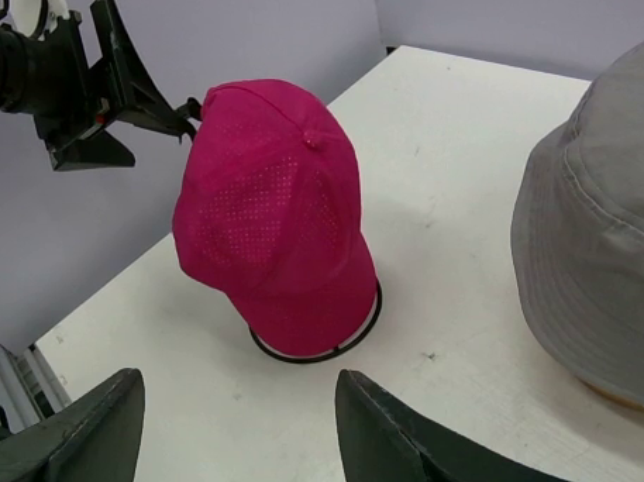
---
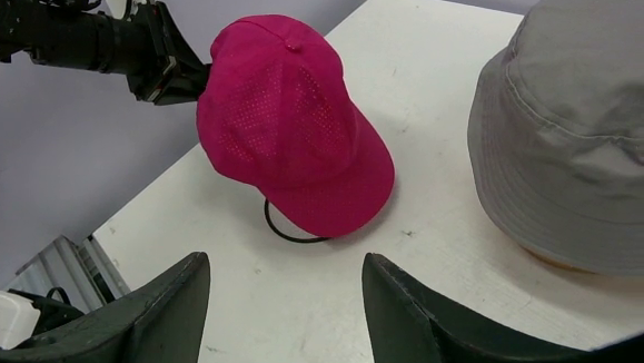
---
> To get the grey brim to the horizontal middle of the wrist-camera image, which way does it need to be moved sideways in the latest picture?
Left.
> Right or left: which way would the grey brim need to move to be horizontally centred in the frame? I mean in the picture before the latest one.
Left.
